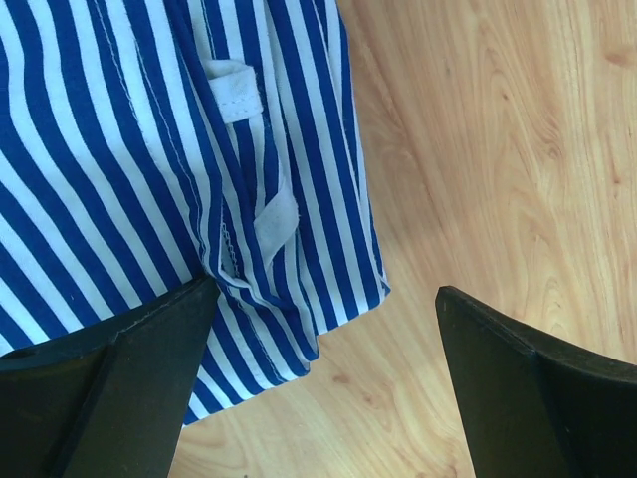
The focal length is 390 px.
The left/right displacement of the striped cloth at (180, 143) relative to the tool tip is 1.7 inches left.
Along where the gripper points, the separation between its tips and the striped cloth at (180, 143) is 0.5 inches.
